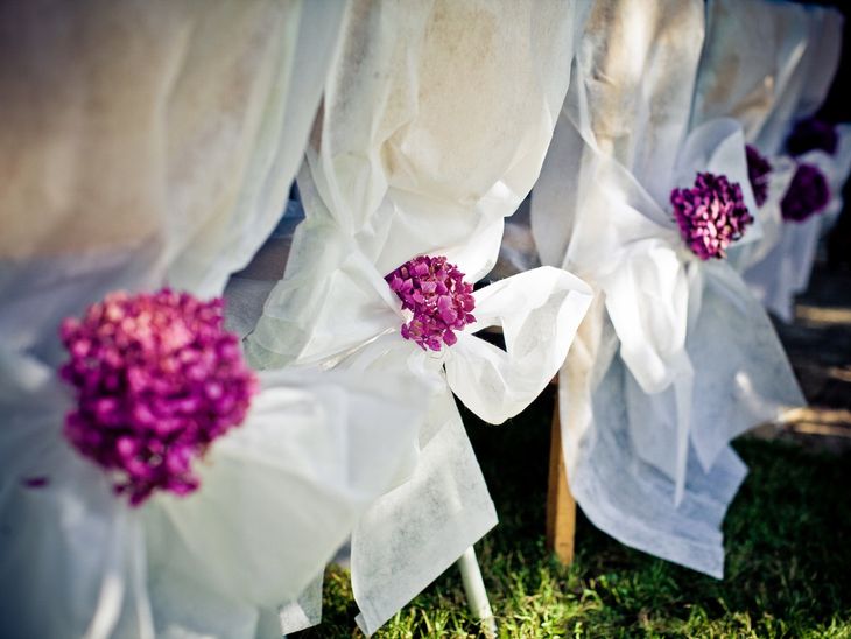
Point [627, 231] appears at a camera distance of 47.4in.
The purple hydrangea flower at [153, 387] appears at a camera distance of 33.5in.
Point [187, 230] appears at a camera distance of 35.2in.
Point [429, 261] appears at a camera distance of 41.0in.
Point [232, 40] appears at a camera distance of 34.8in.
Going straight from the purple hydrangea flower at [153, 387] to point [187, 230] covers 4.8in.
